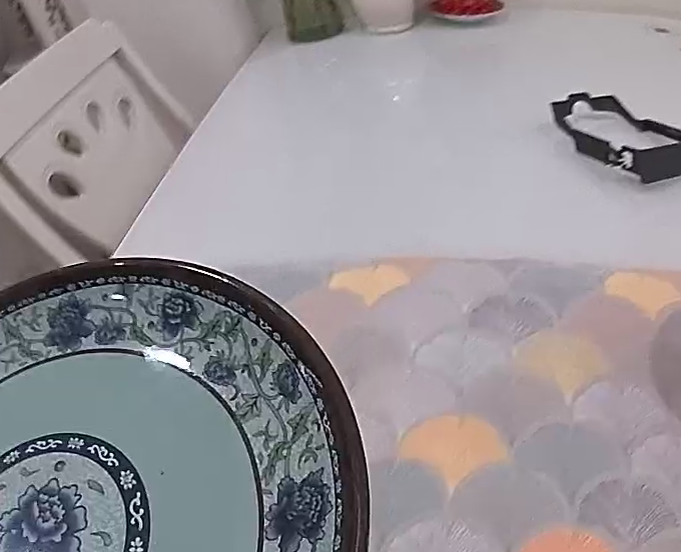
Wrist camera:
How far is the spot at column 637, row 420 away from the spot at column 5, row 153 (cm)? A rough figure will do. The distance is about 63 cm.
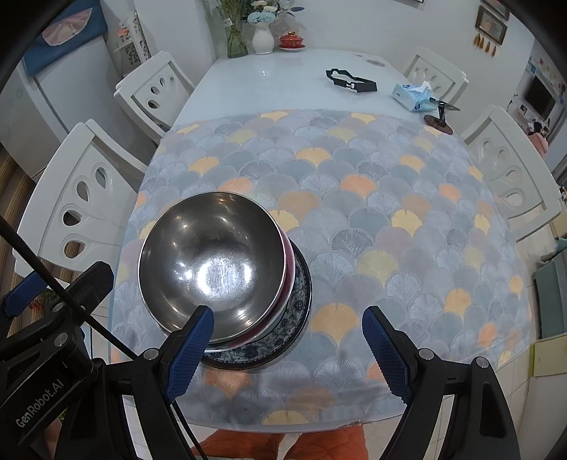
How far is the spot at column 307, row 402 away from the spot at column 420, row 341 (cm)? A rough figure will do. The distance is about 16 cm.
